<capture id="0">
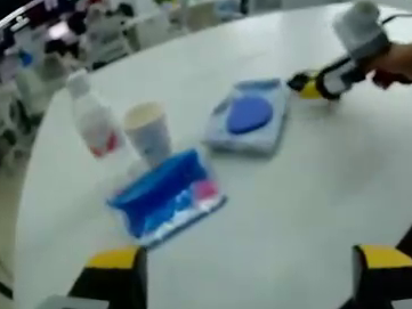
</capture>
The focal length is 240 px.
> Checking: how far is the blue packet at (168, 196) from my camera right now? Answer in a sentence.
It's roughly 0.290 meters from the lens.
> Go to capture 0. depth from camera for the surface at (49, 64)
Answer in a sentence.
I'd estimate 1.874 meters.
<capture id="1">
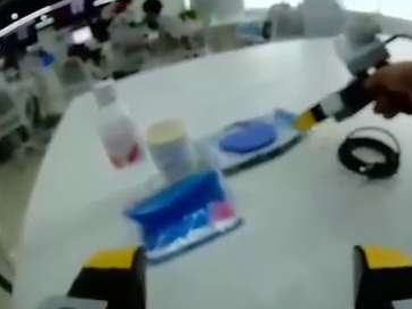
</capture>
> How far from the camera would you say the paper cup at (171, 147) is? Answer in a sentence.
Its depth is about 0.335 meters.
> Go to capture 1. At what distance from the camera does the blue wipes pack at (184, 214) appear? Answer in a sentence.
It's roughly 0.293 meters from the lens.
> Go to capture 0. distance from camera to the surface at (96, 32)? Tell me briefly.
2.553 meters, roughly.
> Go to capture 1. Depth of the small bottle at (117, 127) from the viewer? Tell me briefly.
Looks like 0.301 meters.
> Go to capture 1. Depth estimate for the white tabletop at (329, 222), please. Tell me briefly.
Roughly 0.254 meters.
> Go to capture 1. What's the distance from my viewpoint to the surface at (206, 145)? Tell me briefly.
Maybe 0.434 meters.
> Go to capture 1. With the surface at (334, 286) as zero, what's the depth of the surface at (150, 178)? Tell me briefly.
0.208 meters behind.
